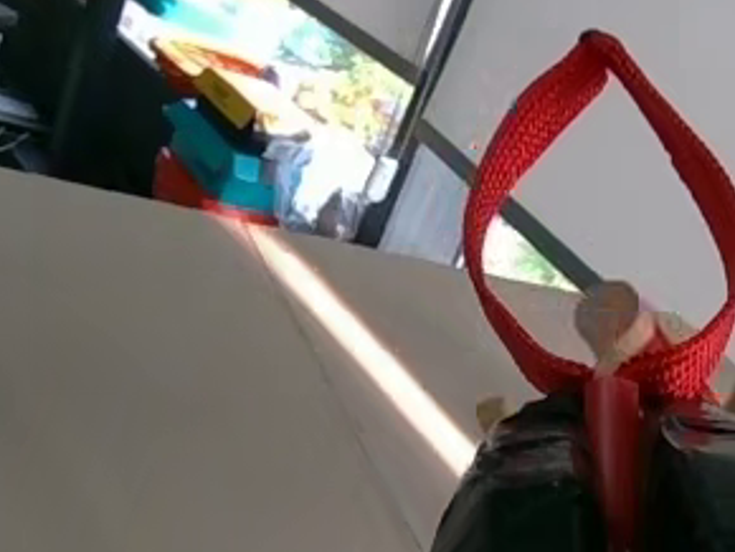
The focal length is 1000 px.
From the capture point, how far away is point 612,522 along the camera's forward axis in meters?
0.08

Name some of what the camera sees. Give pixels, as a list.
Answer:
- red keychain [612, 229]

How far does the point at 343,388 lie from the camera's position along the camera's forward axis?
0.50m

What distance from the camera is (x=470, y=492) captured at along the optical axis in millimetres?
74

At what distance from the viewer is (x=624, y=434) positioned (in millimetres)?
83

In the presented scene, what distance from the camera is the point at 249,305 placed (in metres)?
0.55

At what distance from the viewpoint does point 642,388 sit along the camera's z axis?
0.09m

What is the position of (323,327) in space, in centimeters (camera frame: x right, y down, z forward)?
(-2.3, 2.9, 55.3)

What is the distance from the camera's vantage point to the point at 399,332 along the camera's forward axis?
57.7 centimetres

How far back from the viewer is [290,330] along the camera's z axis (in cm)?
53.6
